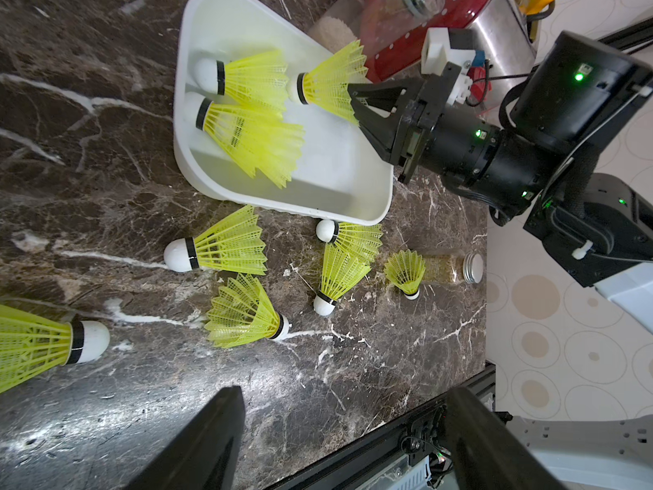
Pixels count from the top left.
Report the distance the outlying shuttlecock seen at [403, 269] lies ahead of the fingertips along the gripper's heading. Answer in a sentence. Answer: Projected onto the approach axis, the distance from the fingertips to the outlying shuttlecock seen at [403, 269] comes to 30.9 cm.
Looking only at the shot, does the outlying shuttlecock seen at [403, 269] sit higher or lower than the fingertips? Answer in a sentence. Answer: The outlying shuttlecock seen at [403, 269] is higher in the shot.
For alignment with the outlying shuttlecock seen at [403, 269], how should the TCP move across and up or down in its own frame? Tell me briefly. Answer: You'd move 9.6 cm right and 14.5 cm down.
